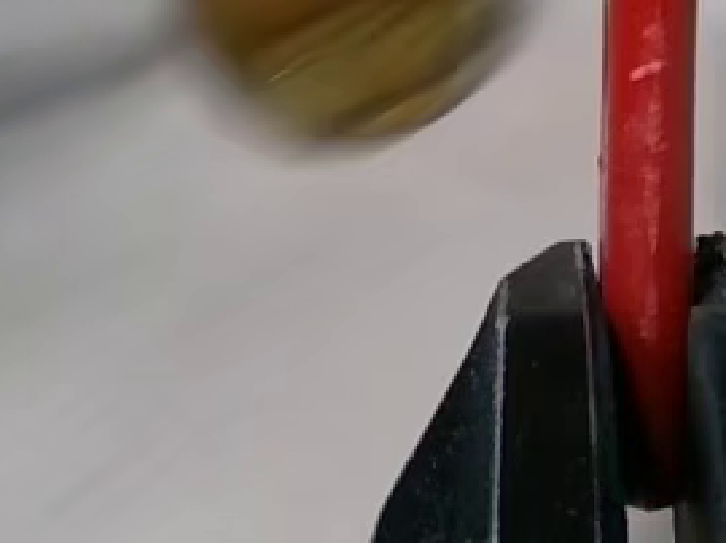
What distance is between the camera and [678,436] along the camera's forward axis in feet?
0.26

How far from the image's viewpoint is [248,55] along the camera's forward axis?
0.609ft

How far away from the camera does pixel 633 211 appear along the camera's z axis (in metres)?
0.08

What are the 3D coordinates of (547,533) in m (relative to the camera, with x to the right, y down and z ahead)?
(0.011, 0.015, 0.061)

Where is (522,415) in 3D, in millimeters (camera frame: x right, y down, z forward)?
(10, 9, 69)

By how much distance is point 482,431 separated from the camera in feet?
0.23

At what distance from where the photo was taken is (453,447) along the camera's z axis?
0.228 ft

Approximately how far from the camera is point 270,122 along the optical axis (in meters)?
0.20

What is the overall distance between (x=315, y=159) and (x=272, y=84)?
1.6 cm

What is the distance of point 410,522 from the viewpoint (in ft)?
0.22

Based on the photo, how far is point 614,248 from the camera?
7.8 cm

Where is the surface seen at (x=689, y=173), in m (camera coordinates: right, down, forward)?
(0.024, -0.007, 0.076)

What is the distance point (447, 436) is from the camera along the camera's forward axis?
7.1 centimetres
